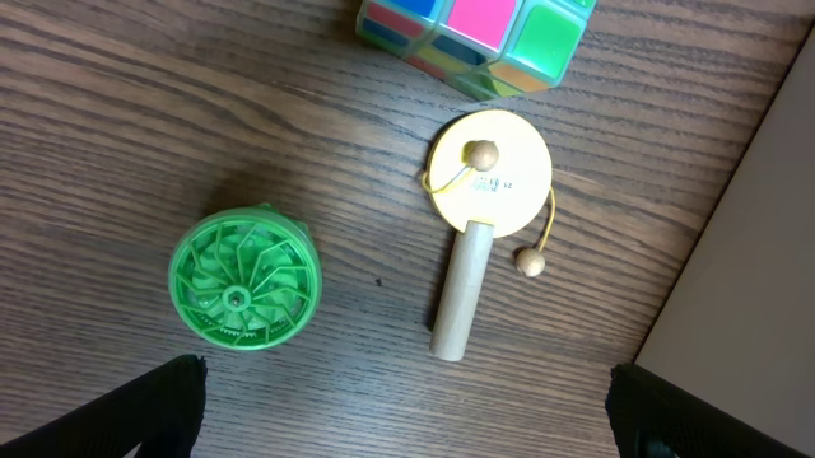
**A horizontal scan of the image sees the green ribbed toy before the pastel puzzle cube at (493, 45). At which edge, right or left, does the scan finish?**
Right

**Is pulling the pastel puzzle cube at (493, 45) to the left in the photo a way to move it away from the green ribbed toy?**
No

